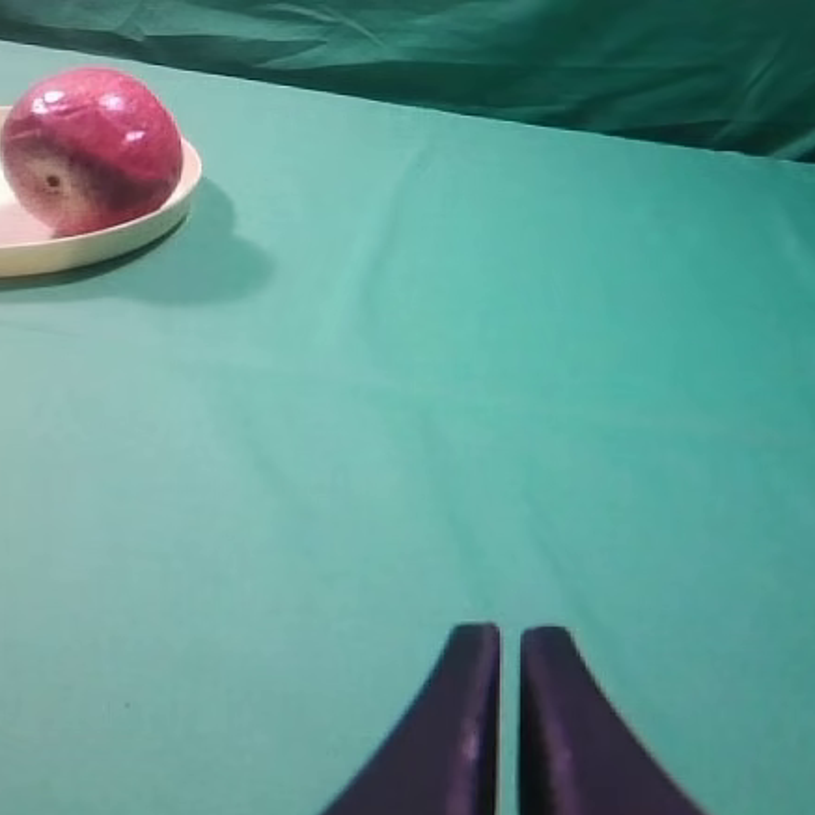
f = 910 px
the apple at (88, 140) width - 83 millimeters
